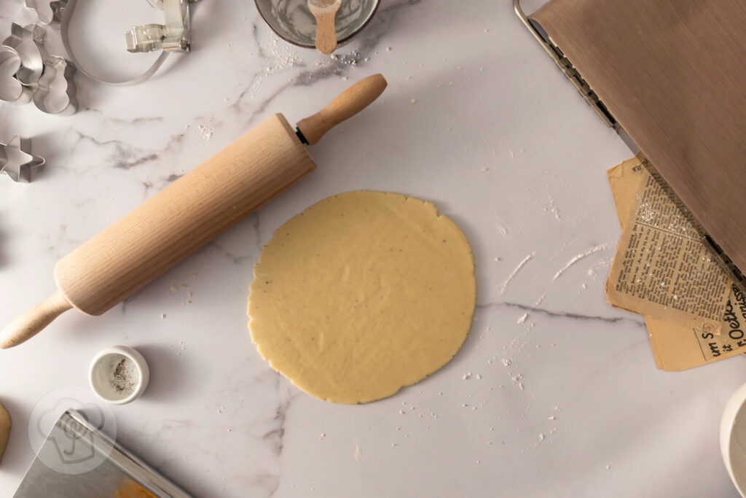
From this photo, how wide is the small white ceramic bowl seen at (119, 375)?
=> 5.8cm
Do you know how wide the pale yellow cookie dough seen at (363, 294) is?
=> 21.8cm
Camera-to-rolling pin handle seen at (341, 108) range?
=> 54.9cm
